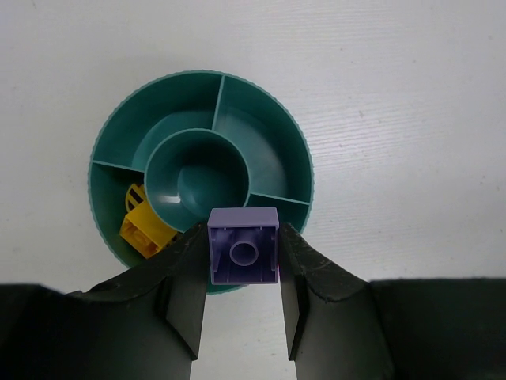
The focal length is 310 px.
[request] Horizontally in the camera view, the space between the purple brick at (x=243, y=233) and the yellow lego at (x=143, y=229) lies on which side of the yellow lego at (x=143, y=229), left or right?
A: left B: right
[reply] B
[request] To guide a person at the camera from the yellow lego at (x=143, y=229) to the purple brick at (x=243, y=233), do I say go right or left?
A: left B: right
[reply] B
